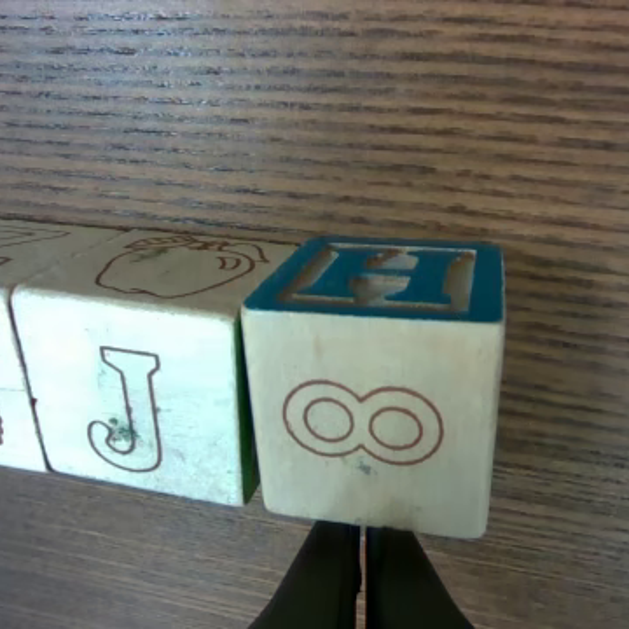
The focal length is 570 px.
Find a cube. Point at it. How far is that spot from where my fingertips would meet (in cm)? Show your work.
Where the fingertips would meet: at (360, 521), depth ~ 9.5 cm
Cube: at (373, 320), depth ~ 6.2 cm
Ahead = object depth - fingertip depth = 6.2 - 9.5 = -3.3 cm
Right of the fingertips ~ 0.1 cm
Down from the fingertips ~ -3.4 cm
Total distance = sqrt(ahead**2 + right**2 + down**2) = sqrt((-3.3)**2 + 0.1**2 + (-3.4)**2) = 4.7 cm
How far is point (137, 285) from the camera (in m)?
0.072
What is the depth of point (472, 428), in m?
0.066
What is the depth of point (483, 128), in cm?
7.9
